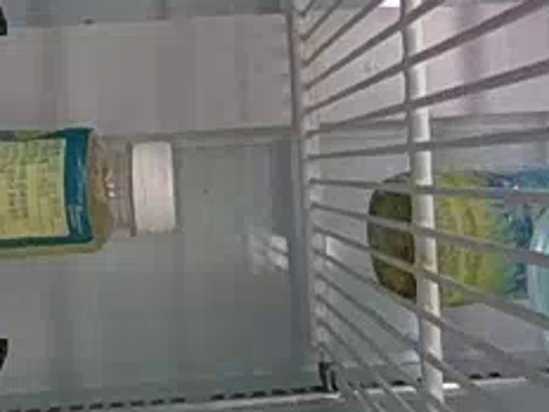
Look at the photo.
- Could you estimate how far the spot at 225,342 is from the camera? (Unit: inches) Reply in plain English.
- From where the picture was taken, the spot at 225,342 is about 15.3 inches away.
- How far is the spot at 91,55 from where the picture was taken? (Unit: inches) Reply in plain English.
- Seen from the camera, the spot at 91,55 lies at a depth of 13.8 inches.
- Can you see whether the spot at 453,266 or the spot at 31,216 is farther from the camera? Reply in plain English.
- Depth comparison of the spot at 453,266 and the spot at 31,216: the farther is the spot at 453,266.
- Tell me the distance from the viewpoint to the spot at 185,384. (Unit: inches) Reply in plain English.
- Seen from the camera, the spot at 185,384 lies at a depth of 14.8 inches.
